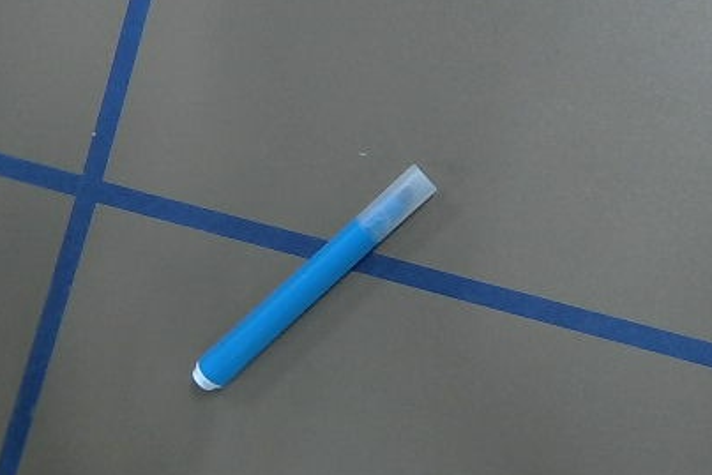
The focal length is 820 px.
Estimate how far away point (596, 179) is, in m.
0.356
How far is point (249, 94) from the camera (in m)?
0.371
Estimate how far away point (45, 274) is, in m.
0.370
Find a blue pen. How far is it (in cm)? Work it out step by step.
Location: (410, 191)
Edge pixels: (198, 385), (425, 175)
Size in pixels = sqrt((425 - 198)^2 + (385 - 175)^2) = 309 px
Physical size: about 13.2 cm
Depth = focal length * physical size / size in pixels = 820 * 13.2 / 309 = 35.0 cm
